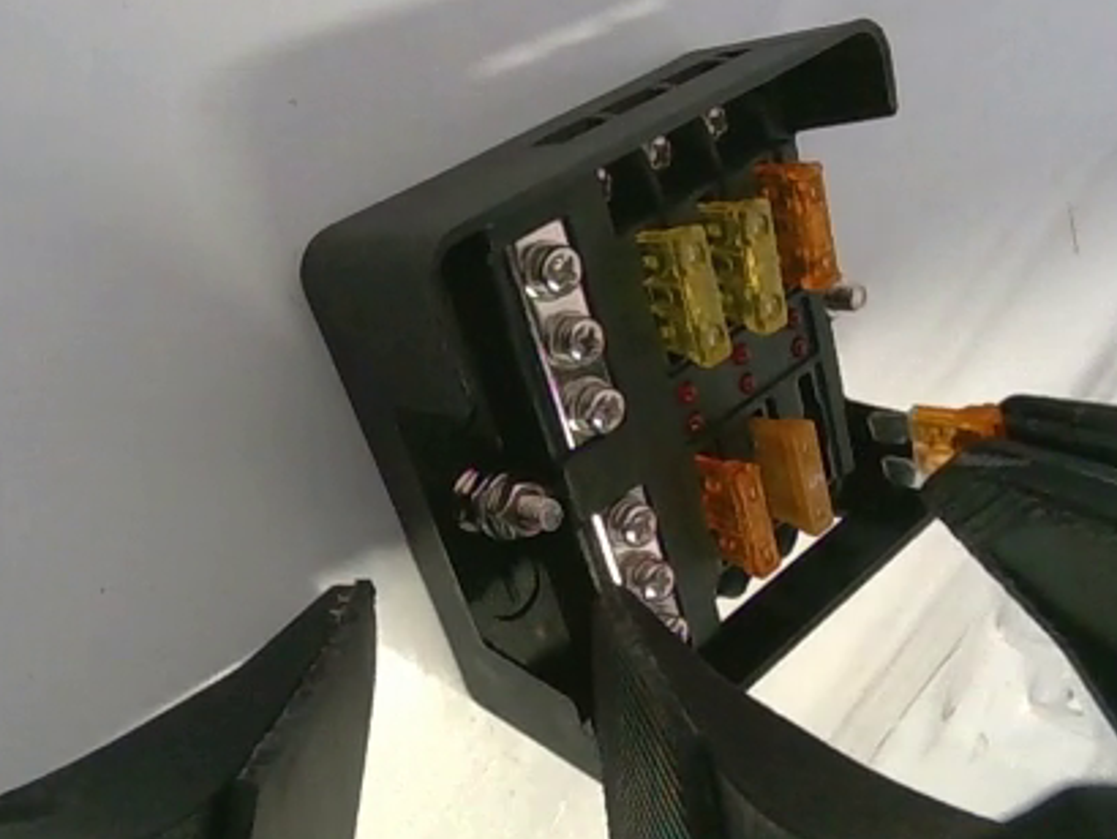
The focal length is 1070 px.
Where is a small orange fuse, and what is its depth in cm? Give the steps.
Position in the image: (734, 497)
Endpoints: (724, 462), (754, 576)
Apparent size = sqrt((754 - 724)**2 + (576 - 462)**2) = 118 px
Physical size ~ 1.9 cm
Depth = focal length * physical size / apparent size = 1070 * 1.9 / 118 = 17.2 cm
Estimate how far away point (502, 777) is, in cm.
18.4
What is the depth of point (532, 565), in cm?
15.3
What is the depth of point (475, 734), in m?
0.178
